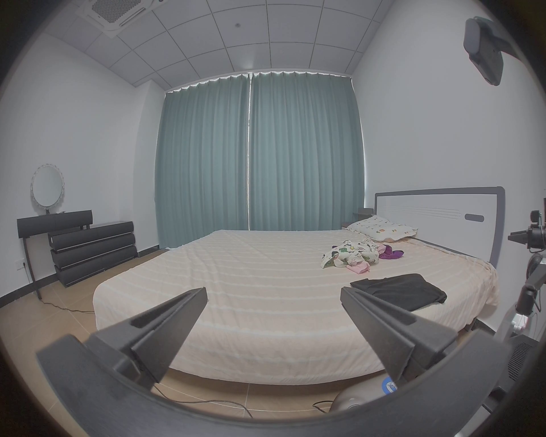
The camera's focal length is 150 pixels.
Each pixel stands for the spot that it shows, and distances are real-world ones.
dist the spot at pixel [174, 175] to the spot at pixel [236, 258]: 199.1cm
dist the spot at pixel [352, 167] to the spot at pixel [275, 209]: 127.5cm
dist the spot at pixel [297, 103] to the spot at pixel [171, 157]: 214.2cm
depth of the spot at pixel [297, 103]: 184.5cm
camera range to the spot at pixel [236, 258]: 84.3cm
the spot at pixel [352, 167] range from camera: 192.0cm
